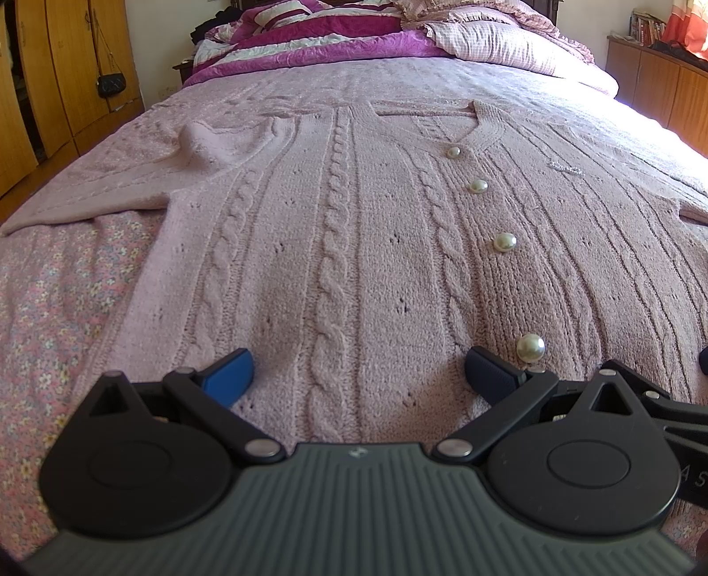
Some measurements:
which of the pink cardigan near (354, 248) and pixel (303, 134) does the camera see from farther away pixel (303, 134)
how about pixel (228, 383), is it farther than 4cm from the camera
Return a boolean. true
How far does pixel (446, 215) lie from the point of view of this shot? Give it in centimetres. about 21.2cm
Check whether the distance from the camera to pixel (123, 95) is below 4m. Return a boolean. true
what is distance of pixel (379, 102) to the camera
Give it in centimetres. about 44.6cm
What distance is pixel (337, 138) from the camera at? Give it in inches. about 12.9in
